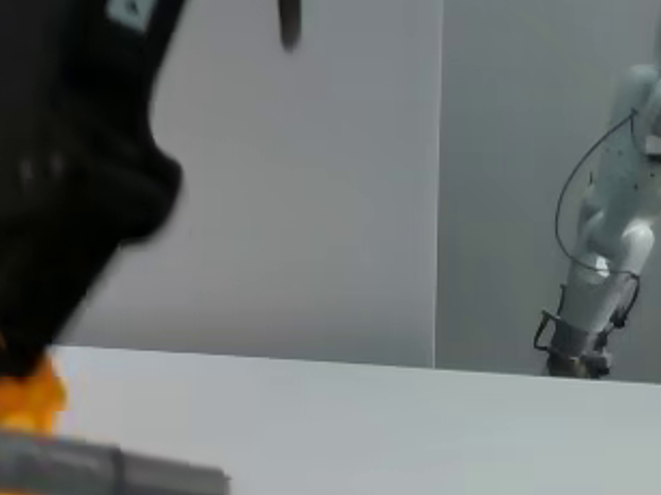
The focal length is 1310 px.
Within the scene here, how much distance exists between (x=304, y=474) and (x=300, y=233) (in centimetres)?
23.6

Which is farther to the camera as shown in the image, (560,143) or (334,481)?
(560,143)

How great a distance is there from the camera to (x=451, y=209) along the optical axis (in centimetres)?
245.5

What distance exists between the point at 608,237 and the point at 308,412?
48.97 inches

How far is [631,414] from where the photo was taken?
0.661 meters

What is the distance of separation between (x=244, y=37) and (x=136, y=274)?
0.157 meters

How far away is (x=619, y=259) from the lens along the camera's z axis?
1.828 metres

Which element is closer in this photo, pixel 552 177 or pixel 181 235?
pixel 181 235

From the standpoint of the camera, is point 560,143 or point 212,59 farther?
point 560,143

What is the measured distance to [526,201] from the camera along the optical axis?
2.446 metres

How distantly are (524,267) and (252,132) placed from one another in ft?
5.728

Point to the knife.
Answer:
[80, 468]

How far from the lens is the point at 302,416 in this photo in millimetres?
643

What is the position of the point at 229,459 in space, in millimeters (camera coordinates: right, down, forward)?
(-45, 94, 582)

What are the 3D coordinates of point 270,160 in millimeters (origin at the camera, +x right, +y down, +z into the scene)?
(-35, -51, 770)

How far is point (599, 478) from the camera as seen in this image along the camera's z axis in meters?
0.571

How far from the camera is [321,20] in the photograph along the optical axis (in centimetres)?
75.6

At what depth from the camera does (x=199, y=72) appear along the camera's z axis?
2.510ft
